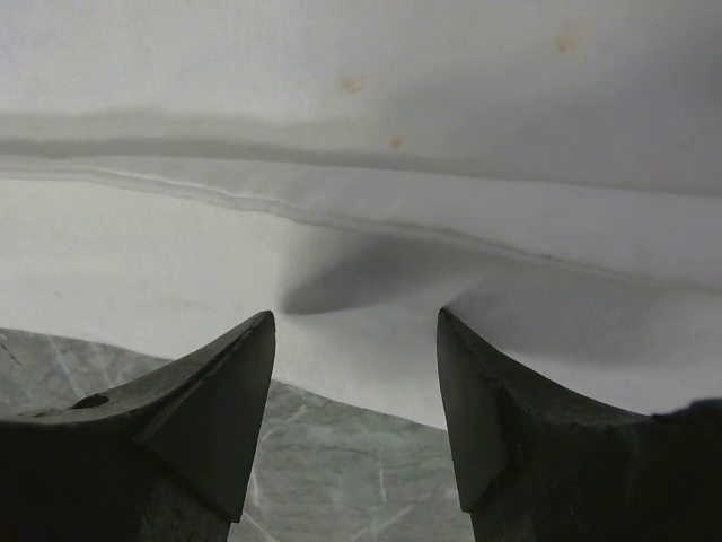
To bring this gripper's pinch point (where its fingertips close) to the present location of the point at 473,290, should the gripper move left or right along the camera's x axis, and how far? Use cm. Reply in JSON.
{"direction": "right", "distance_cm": 3.8}

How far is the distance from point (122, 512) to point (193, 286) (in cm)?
11.9

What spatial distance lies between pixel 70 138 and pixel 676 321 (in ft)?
0.65

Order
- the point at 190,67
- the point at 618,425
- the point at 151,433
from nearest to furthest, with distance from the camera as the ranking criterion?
the point at 618,425
the point at 151,433
the point at 190,67

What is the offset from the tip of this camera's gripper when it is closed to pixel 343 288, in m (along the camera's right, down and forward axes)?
(-0.004, -0.012, 0.004)

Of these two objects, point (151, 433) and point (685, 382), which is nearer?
point (151, 433)

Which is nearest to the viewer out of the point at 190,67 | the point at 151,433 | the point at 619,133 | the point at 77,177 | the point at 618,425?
the point at 618,425

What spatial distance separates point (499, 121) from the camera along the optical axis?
0.11m

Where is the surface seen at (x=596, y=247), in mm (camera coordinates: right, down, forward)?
(61, -6, 118)

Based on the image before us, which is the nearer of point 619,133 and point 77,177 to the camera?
point 619,133

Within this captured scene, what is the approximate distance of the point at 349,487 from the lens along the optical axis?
231mm

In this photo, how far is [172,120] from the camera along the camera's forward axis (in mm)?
134

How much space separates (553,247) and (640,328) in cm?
3.7

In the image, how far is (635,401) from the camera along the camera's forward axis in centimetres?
13.9

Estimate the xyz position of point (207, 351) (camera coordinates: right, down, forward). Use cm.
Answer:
(-3.9, 2.0, 10.7)

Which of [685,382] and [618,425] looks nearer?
[618,425]

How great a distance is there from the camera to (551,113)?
10.5 centimetres

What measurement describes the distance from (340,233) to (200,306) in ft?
0.25

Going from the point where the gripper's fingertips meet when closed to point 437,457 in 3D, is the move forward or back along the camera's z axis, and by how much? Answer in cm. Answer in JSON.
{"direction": "forward", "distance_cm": 4.6}

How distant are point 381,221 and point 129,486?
9.2cm

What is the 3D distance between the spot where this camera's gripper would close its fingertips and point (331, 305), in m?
0.01

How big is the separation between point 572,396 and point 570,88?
69mm

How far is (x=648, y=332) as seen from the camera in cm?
12.7

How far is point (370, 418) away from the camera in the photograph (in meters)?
0.19

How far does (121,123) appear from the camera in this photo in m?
0.14

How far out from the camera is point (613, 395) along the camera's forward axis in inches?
5.53

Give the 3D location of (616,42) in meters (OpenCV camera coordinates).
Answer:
(0.053, -0.049, 0.094)
